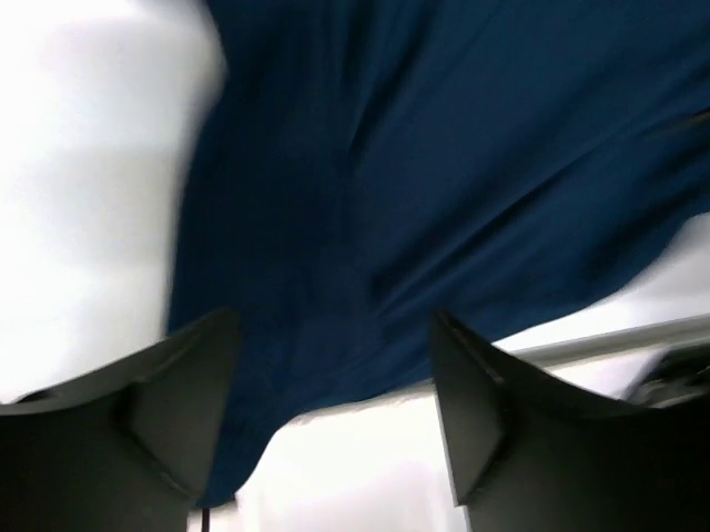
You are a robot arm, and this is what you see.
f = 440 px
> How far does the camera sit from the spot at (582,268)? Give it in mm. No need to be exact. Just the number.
291
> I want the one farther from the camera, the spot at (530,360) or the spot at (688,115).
spot at (530,360)
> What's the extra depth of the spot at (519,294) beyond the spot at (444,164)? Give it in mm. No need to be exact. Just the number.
85
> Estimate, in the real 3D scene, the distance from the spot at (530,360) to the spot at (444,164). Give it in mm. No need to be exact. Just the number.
231
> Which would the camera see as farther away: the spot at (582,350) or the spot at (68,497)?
spot at (582,350)
